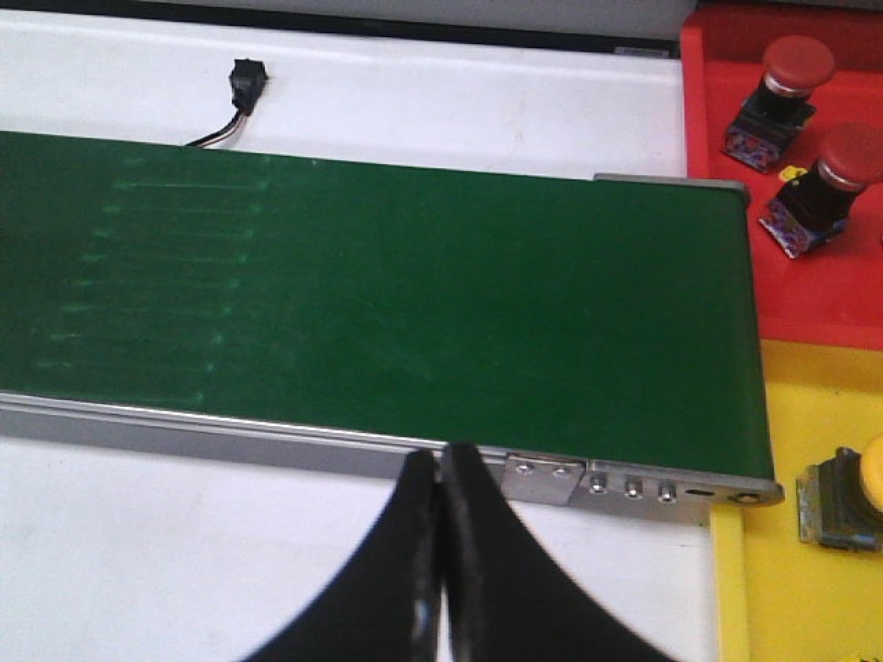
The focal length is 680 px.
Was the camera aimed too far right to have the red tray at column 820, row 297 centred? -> no
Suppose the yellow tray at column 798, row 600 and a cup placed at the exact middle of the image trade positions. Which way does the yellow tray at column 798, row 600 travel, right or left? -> left
